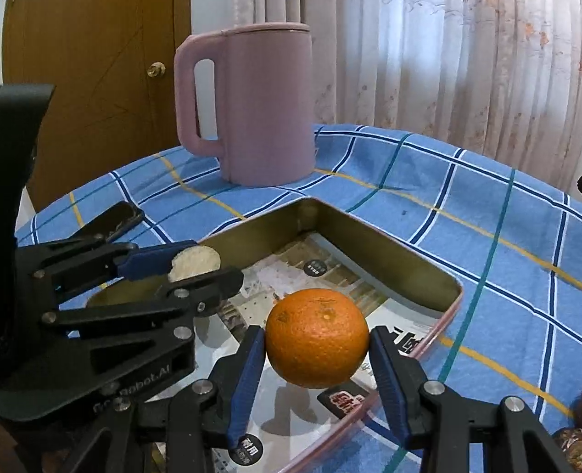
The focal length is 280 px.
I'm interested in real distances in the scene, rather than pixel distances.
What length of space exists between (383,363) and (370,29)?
106.2 centimetres

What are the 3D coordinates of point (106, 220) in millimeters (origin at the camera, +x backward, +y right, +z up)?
(-309, -241, 25)

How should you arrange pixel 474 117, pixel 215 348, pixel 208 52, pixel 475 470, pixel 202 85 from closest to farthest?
pixel 475 470, pixel 215 348, pixel 208 52, pixel 202 85, pixel 474 117

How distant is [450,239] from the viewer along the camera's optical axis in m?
0.253

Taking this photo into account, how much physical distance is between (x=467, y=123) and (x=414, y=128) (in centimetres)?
28.3

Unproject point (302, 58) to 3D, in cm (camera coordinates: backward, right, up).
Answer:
(-29.7, 0.9, 21.9)

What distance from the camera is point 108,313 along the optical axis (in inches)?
3.51

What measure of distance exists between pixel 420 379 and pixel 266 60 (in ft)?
1.092

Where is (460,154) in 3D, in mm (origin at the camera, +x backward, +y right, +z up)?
(-306, 215, 111)

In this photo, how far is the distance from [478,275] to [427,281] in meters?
0.089

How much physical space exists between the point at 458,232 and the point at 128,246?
0.968 feet

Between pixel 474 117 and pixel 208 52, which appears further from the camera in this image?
pixel 474 117

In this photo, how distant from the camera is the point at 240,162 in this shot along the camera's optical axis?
35.7 centimetres

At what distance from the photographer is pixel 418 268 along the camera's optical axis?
170 mm

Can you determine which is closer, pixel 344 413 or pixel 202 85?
pixel 344 413

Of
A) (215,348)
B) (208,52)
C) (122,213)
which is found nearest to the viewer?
(215,348)

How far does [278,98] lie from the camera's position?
312mm

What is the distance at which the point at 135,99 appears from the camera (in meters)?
0.813

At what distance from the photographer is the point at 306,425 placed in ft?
0.413

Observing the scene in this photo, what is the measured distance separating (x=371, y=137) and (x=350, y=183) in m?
0.088

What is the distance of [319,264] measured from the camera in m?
0.231

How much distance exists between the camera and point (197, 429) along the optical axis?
0.055 m

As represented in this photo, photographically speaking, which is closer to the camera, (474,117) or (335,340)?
(335,340)
